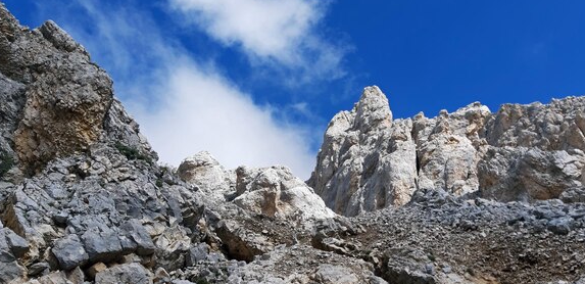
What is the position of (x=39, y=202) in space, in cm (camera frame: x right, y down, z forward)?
(-961, 231, 2446)

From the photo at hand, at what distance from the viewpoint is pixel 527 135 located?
70.5m

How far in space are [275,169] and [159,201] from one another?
65.7ft

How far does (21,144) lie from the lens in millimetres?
29013

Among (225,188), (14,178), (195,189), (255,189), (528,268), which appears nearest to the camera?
(528,268)

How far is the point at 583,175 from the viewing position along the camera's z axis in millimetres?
38081

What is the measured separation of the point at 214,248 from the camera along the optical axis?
1189 inches

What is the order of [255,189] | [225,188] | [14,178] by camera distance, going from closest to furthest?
1. [14,178]
2. [255,189]
3. [225,188]

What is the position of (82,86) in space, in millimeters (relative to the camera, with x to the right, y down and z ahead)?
(-10023, -2652, 30716)

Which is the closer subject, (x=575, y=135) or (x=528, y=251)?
(x=528, y=251)

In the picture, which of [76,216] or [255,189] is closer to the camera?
[76,216]

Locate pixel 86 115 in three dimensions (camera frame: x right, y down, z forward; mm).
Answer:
(-9583, -1210, 29947)

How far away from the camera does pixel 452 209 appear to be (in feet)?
88.9

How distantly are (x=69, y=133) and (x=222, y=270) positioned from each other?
35.3 feet

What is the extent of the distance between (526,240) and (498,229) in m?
1.46

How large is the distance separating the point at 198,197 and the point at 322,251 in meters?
9.06

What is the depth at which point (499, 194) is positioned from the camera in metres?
41.0

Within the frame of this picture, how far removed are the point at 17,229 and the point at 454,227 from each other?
16229 millimetres

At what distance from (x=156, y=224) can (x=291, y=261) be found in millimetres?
6971

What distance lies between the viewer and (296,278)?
2095cm

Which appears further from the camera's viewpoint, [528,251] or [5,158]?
[5,158]

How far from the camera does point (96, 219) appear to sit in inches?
965

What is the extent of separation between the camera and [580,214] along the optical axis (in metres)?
24.1
